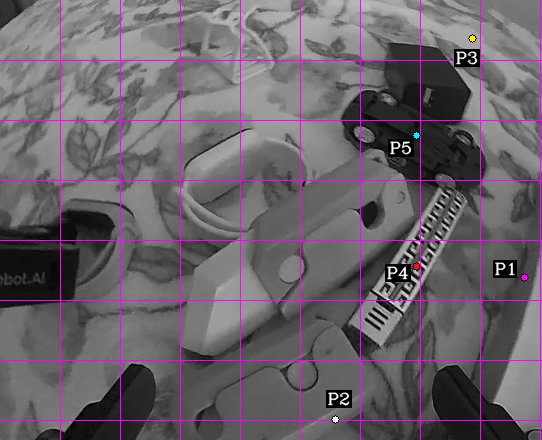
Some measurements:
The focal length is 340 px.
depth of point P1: 0.114 metres.
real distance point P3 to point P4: 0.260 metres.
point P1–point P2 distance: 0.102 metres.
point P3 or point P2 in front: Point P2.
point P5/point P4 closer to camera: Point P4.
